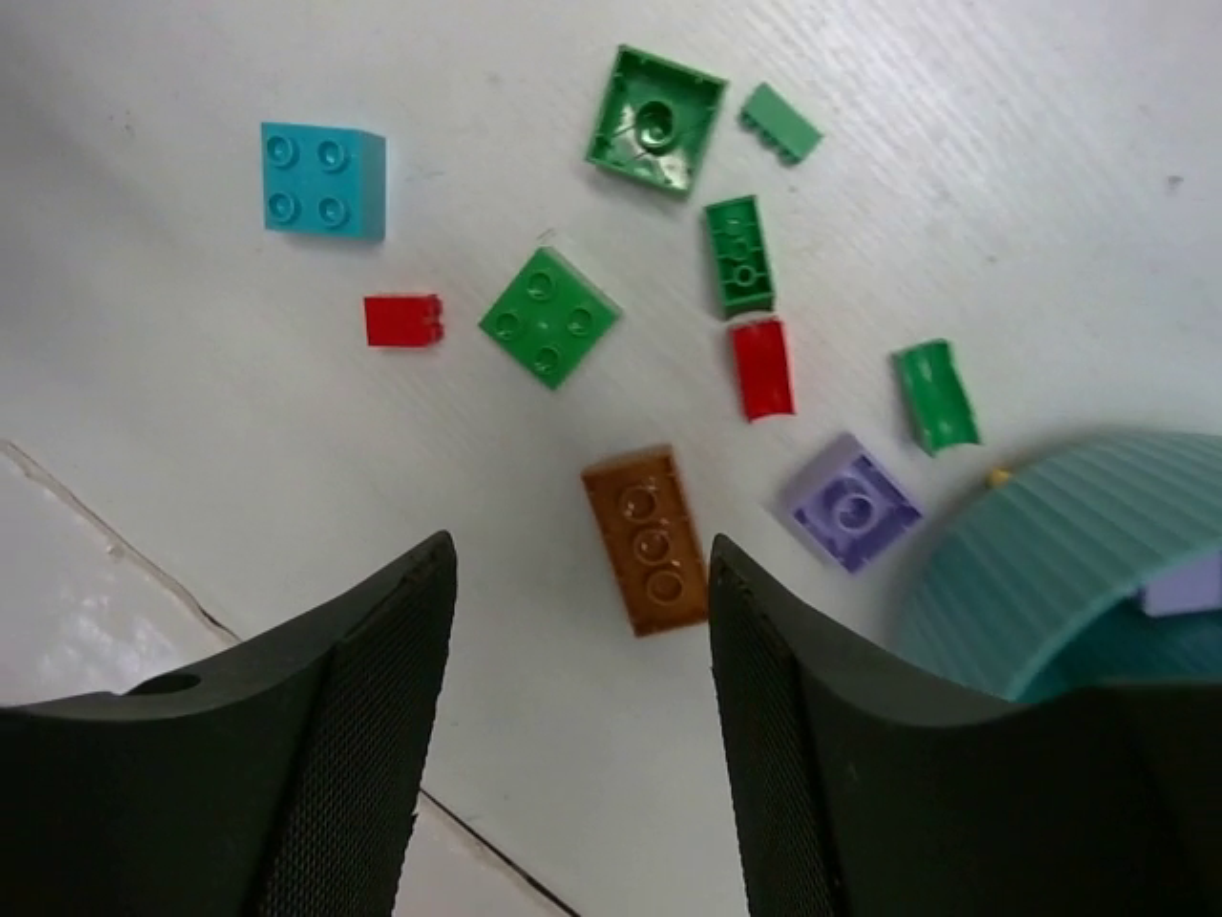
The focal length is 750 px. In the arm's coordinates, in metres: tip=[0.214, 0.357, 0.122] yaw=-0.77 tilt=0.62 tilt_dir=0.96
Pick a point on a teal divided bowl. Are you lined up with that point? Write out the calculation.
Teal divided bowl: at (1020, 610)
Where the gripper would land if lowered vertically: (631, 429)
Error right in the picture ~ 0.101 m
Error up in the picture ~ -0.024 m
Picture right, in the arm's axes = (cos(yaw), sin(yaw)) = (cos(-0.77), sin(-0.77)) = (0.718, -0.696)
Picture up, in the arm's axes = (-sin(yaw), cos(yaw)) = (0.696, 0.718)
Move = error right * picture right + error up * picture up = 0.101 * (0.718, -0.696) + (-0.024) * (0.696, 0.718) = (0.056, -0.088) m
Goal = tip + move = (0.214, 0.357) + (0.056, -0.088) = (0.270, 0.269) m
Length of the move = sqrt(0.056**2 + (-0.088)**2) = 0.104 m
Lined up (within 0.02 m)? 0.104 >= 0.02, so no
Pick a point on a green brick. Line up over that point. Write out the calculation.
Green brick: at (548, 319)
Where the gripper would land if lowered vertically: (631, 429)
Error right in the picture ~ -0.024 m
Error up in the picture ~ 0.038 m
Picture right, in the arm's axes = (cos(yaw), sin(yaw)) = (cos(-0.77), sin(-0.77)) = (0.718, -0.696)
Picture up, in the arm's axes = (-sin(yaw), cos(yaw)) = (0.696, 0.718)
Move = error right * picture right + error up * picture up = -0.024 * (0.718, -0.696) + 0.038 * (0.696, 0.718) = (0.009, 0.044) m
Goal = tip + move = (0.214, 0.357) + (0.009, 0.044) = (0.223, 0.401) m
Length of the move = sqrt(0.009**2 + 0.044**2) = 0.045 m
Lined up before moving (within 0.02 m)? 0.045 >= 0.02, so no
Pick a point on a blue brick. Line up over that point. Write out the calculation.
Blue brick: at (325, 172)
Where the gripper would land if lowered vertically: (631, 429)
Error right in the picture ~ -0.091 m
Error up in the picture ~ 0.081 m
Picture right, in the arm's axes = (cos(yaw), sin(yaw)) = (cos(-0.77), sin(-0.77)) = (0.718, -0.696)
Picture up, in the arm's axes = (-sin(yaw), cos(yaw)) = (0.696, 0.718)
Move = error right * picture right + error up * picture up = -0.091 * (0.718, -0.696) + 0.081 * (0.696, 0.718) = (-0.009, 0.121) m
Goal = tip + move = (0.214, 0.357) + (-0.009, 0.121) = (0.205, 0.478) m
Length of the move = sqrt((-0.009)**2 + 0.121**2) = 0.121 m
Lined up before moving (within 0.02 m)? 0.121 >= 0.02, so no
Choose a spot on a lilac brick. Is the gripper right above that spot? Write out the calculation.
Lilac brick: at (846, 507)
Where the gripper would land if lowered vertically: (631, 429)
Error right in the picture ~ 0.070 m
Error up in the picture ~ -0.019 m
Picture right, in the arm's axes = (cos(yaw), sin(yaw)) = (cos(-0.77), sin(-0.77)) = (0.718, -0.696)
Picture up, in the arm's axes = (-sin(yaw), cos(yaw)) = (0.696, 0.718)
Move = error right * picture right + error up * picture up = 0.070 * (0.718, -0.696) + (-0.019) * (0.696, 0.718) = (0.037, -0.062) m
Goal = tip + move = (0.214, 0.357) + (0.037, -0.062) = (0.251, 0.295) m
Length of the move = sqrt(0.037**2 + (-0.062)**2) = 0.072 m
Lined up (within 0.02 m)? 0.072 >= 0.02, so no
